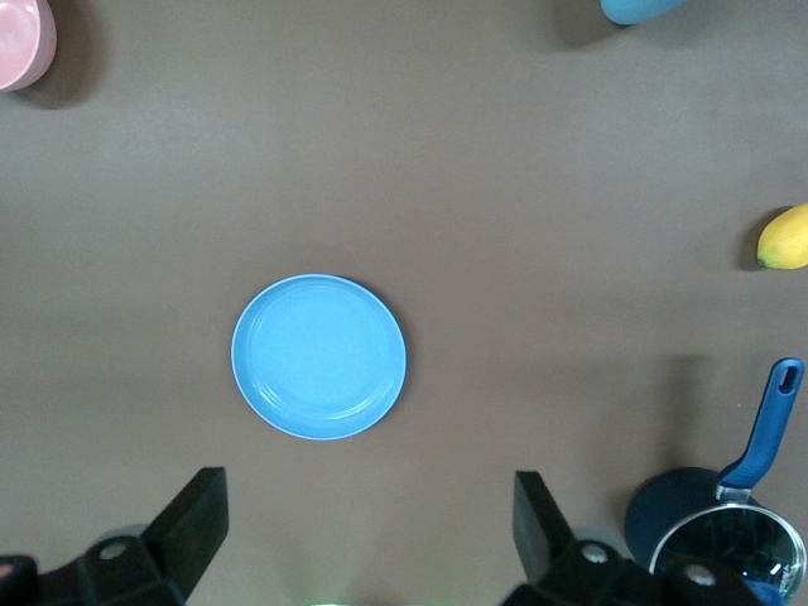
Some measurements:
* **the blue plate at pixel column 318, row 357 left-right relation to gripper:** left
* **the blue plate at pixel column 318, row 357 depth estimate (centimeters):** 57
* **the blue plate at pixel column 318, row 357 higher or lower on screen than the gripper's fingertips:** higher
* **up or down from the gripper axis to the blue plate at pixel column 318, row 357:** down
